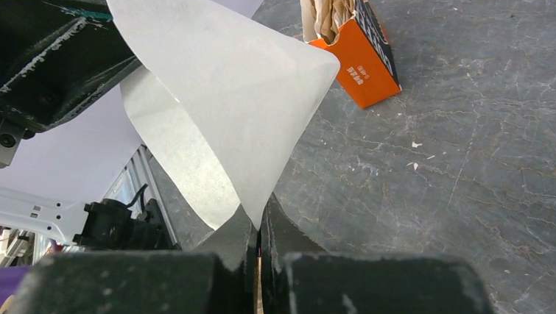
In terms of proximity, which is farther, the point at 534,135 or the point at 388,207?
the point at 388,207

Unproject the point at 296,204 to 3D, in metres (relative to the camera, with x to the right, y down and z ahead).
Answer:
(0.024, 0.064, 0.423)

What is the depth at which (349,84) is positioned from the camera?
37.1cm

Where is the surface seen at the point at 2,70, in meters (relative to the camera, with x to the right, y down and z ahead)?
(-0.103, -0.032, 0.114)

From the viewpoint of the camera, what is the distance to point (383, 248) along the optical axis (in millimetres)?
332

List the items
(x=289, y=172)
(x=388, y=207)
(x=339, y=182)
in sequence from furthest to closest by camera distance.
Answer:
1. (x=289, y=172)
2. (x=339, y=182)
3. (x=388, y=207)

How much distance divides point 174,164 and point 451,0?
16.04 inches

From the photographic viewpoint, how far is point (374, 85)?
37.4cm

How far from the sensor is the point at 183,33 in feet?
0.35

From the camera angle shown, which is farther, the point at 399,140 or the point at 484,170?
the point at 399,140

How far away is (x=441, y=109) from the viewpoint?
352 millimetres

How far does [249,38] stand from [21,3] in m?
0.07

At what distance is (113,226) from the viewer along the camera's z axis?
1.635 ft

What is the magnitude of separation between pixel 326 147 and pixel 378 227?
131 mm

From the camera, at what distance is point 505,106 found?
1.030 feet

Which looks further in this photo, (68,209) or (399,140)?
(68,209)

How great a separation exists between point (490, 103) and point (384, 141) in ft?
0.35

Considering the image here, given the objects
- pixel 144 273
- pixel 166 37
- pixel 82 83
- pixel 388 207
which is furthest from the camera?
pixel 388 207

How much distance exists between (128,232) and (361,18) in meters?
0.48

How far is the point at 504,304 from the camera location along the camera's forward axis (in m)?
0.26

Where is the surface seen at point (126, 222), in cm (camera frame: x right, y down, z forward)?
(-25.8, 11.2, 52.7)

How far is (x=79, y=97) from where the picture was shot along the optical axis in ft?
0.42

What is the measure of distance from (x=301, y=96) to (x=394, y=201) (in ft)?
0.85
